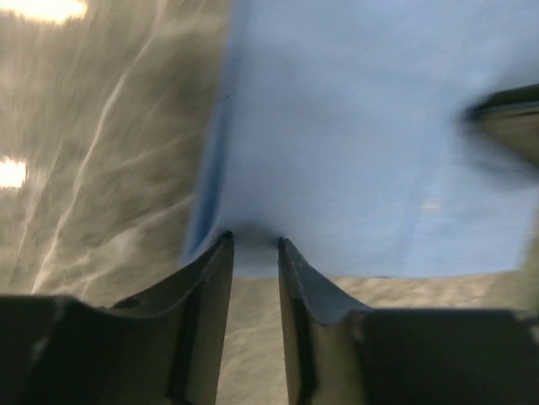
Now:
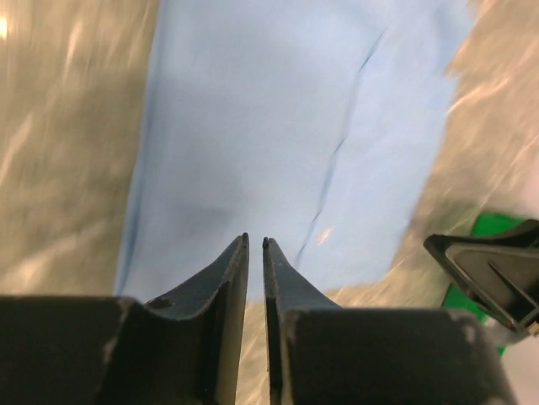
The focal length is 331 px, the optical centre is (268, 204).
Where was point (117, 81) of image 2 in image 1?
[208, 34]
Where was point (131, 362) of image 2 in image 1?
on the gripper
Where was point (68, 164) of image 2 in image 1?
[159, 130]
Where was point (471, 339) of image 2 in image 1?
on the gripper
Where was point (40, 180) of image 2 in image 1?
[133, 147]
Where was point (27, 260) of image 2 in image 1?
[122, 230]
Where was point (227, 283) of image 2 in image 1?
on the gripper
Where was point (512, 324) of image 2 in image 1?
out of view
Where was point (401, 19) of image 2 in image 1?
out of view
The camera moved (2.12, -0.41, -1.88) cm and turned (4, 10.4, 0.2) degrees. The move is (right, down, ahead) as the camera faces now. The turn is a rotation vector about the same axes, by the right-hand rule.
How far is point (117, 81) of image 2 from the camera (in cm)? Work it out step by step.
Same point in image 1: (208, 34)
Lens distortion: small
Corrected for the turn = (208, 34) rotated by (-4, -10.4, -0.2) degrees = (146, 55)
Disparity in x = 146 - 117 = 29 px
Pixels from centre = 146 - 268 = -122 px
Depth = (focal length * move right - pixels from centre * move ahead) / disparity = (331 * 2.12 - (-122) * (-1.88)) / 29 = (701.72 - 229.36) / 29 = 472.36 / 29 = 16.3 cm
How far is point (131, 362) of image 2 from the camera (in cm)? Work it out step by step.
Same point in image 1: it moves with the camera, so can't triangulate
Depth by eye ≈ 4.0 cm
